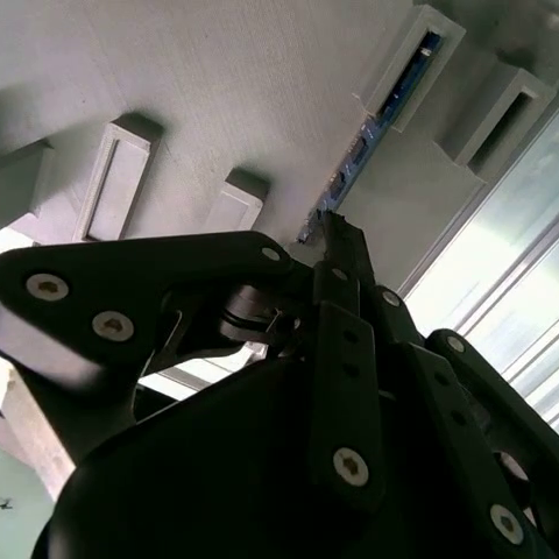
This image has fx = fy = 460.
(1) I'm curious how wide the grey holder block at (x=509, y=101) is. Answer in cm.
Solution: 2.2 centimeters or so.
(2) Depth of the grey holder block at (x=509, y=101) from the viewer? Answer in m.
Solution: 0.146 meters, roughly.
